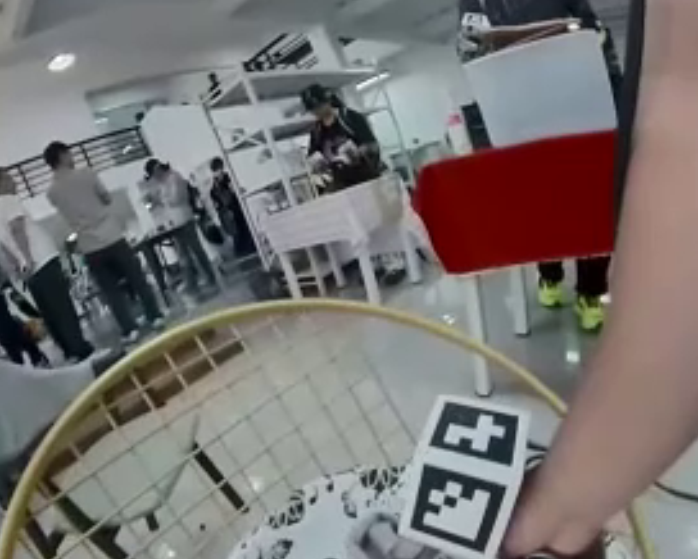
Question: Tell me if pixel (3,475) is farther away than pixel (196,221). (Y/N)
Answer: N.

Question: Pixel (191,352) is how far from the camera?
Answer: Around 2.42 m.

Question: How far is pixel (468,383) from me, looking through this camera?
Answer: Around 1.49 m.

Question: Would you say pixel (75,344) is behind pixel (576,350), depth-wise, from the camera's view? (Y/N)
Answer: Y.

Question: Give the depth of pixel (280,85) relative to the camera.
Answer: Around 3.50 m.

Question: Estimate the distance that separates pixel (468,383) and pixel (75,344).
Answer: Around 2.50 m.

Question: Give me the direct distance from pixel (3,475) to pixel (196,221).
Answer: Around 3.94 m.

